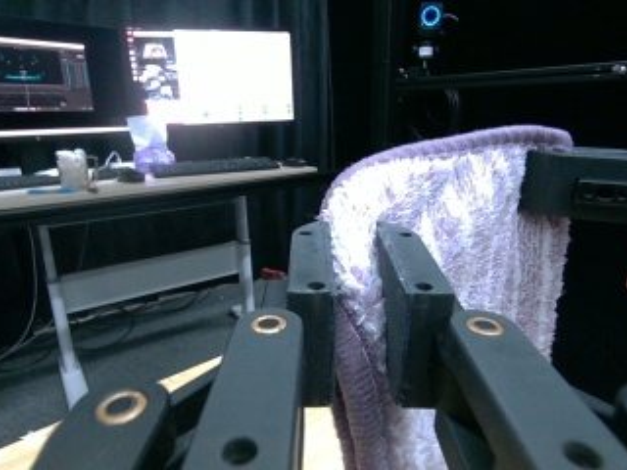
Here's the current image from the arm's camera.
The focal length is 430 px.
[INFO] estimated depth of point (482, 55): 4 ft
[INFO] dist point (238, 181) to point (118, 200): 1 ft
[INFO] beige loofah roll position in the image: not in the image
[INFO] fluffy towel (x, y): (473, 214)
